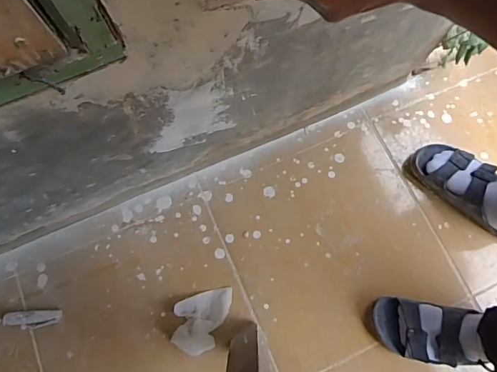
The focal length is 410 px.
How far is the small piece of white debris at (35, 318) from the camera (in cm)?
78.8
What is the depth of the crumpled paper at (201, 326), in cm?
77.9
